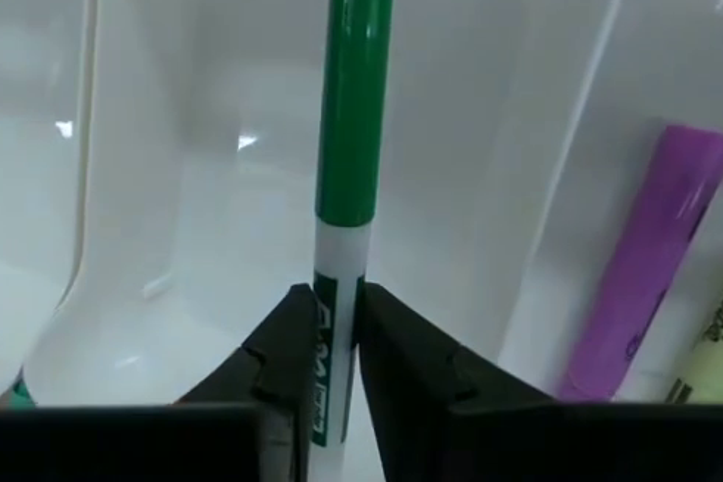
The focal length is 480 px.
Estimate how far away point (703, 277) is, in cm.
15.8
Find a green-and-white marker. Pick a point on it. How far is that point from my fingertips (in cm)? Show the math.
Where the fingertips would meet: at (342, 302), depth ≈ 10.9 cm
Green-and-white marker: at (346, 148), depth ≈ 8.8 cm
Ahead = object depth − fingertip depth = 8.8 − 10.9 = -2.1 cm
Right of the fingertips ≈ -0.1 cm
Down from the fingertips ≈ -3.2 cm
Total distance = √(ahead² + right² + down²) = √((-2.1)² + (-0.1)² + (-3.2)²) = 3.8 cm
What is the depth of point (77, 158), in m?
0.227
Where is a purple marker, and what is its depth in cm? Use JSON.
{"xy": [692, 156], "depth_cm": 15.1}
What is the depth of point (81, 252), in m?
0.167
